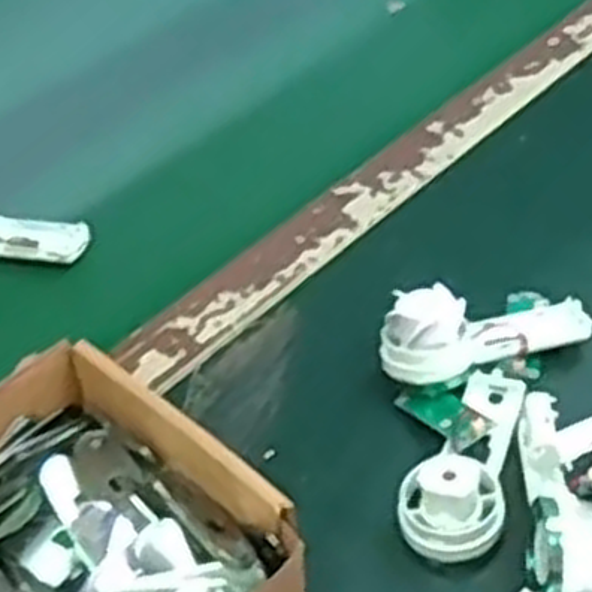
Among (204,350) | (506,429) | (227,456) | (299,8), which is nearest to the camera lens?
(227,456)

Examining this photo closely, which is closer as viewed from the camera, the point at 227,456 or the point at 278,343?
the point at 227,456

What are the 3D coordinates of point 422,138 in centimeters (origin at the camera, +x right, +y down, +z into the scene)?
(7.3, -9.1, 63.5)

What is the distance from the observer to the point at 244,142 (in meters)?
0.804

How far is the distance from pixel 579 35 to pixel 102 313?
1.124 ft

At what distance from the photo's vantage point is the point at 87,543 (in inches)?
17.00

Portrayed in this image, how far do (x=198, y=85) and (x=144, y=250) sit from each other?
0.150 m

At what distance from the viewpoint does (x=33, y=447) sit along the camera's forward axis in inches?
17.66

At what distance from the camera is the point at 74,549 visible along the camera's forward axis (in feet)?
1.399

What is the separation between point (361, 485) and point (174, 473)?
3.12 inches

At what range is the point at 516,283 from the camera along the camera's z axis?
0.536 meters

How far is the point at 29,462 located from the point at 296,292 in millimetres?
159

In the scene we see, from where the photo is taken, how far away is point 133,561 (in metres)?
0.410

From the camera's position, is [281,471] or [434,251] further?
[434,251]

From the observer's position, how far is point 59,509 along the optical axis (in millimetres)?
433

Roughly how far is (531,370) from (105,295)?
283 mm

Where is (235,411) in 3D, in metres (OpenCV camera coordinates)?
(-0.026, 0.050, 0.493)

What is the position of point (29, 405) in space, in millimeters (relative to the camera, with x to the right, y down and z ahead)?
(-107, 44, 465)

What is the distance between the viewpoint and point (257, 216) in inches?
30.78

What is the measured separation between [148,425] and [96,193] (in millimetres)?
289

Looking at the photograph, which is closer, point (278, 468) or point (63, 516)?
point (63, 516)

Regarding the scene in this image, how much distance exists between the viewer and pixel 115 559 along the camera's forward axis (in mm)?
412

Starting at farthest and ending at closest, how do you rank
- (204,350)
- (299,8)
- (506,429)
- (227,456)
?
(299,8)
(204,350)
(506,429)
(227,456)
